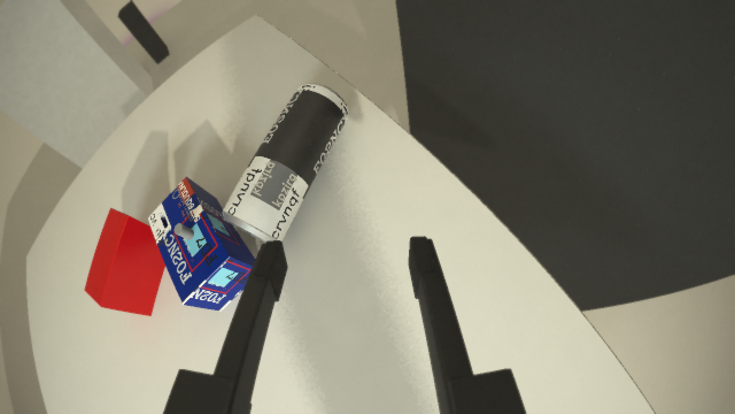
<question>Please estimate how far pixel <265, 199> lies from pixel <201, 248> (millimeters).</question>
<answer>63 millimetres.</answer>
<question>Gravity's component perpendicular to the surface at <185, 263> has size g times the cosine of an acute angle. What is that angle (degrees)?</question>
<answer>0°.</answer>
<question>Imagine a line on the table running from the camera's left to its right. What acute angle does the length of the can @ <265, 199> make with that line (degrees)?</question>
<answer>66°.</answer>
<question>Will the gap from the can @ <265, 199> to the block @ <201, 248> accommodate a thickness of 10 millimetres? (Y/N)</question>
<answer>N.</answer>
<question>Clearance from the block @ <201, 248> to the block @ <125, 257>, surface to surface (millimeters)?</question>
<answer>9 millimetres.</answer>
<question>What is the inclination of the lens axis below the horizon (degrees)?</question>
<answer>66°.</answer>
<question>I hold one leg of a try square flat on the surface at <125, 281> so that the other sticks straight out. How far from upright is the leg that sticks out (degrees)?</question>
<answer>90°.</answer>
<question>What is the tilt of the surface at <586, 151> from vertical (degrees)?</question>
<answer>0°.</answer>
